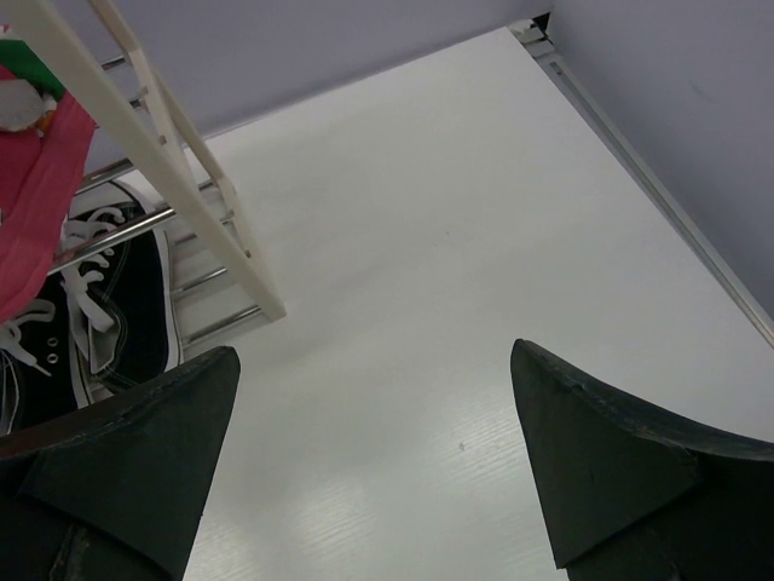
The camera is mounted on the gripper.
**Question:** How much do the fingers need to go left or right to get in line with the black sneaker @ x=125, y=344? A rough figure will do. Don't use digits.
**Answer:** Left twenty-one centimetres.

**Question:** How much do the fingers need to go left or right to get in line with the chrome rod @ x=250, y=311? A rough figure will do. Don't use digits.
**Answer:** Left thirteen centimetres.

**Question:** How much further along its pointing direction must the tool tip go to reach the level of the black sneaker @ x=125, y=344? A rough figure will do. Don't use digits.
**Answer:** Thirteen centimetres.

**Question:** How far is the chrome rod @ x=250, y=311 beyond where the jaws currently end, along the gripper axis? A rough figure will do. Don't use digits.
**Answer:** Twenty-one centimetres.

